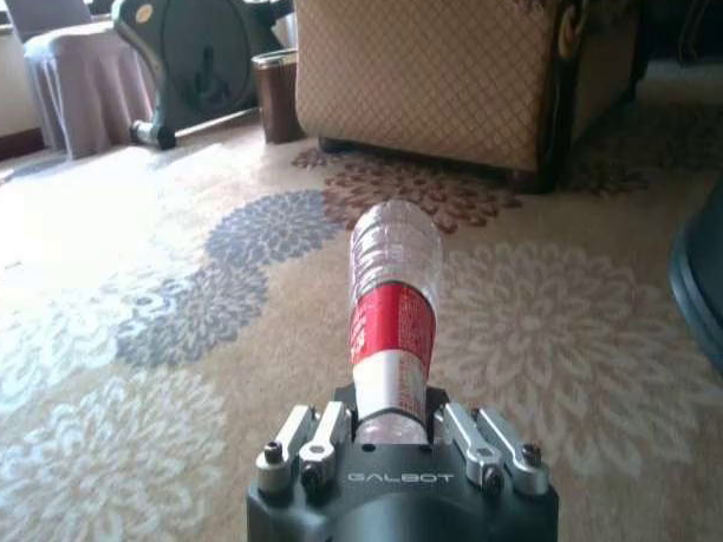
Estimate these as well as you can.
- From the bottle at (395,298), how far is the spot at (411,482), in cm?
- Straight line: 8.7 centimeters.
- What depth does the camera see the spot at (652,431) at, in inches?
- Roughly 16.9 inches from the viewpoint.
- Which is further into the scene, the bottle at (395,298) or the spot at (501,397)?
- The spot at (501,397) is the more distant one.
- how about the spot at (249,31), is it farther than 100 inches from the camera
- no
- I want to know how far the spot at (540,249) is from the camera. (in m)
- Roughly 0.741 meters from the viewpoint.
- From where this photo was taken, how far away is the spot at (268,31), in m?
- Maybe 2.207 meters.
